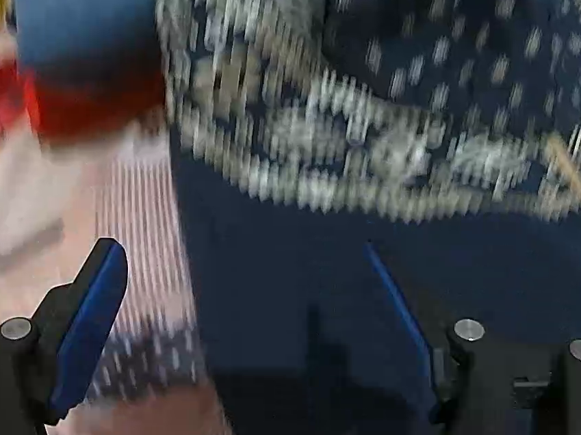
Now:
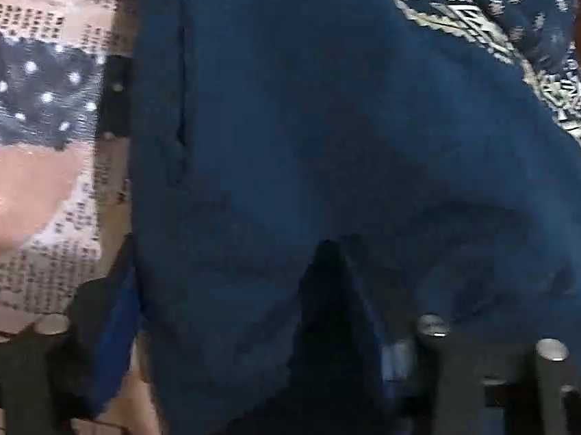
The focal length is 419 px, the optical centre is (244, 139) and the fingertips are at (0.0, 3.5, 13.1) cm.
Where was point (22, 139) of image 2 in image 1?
[168, 390]
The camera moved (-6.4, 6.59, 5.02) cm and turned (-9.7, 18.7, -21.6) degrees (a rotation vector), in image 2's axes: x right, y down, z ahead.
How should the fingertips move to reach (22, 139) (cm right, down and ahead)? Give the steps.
In image 1: (168, 390)
Lens distortion: too large to triangulate
Depth by eye ~ 12.7 cm
Right of the camera ~ -7.5 cm
Down from the camera ~ 0.0 cm
Offset = (right, down, depth) - fingertips = (-7.5, 0.0, 12.7) - (0.0, 3.5, 13.1) = (-7.5, -3.5, -0.4) cm
Between the fingers? no
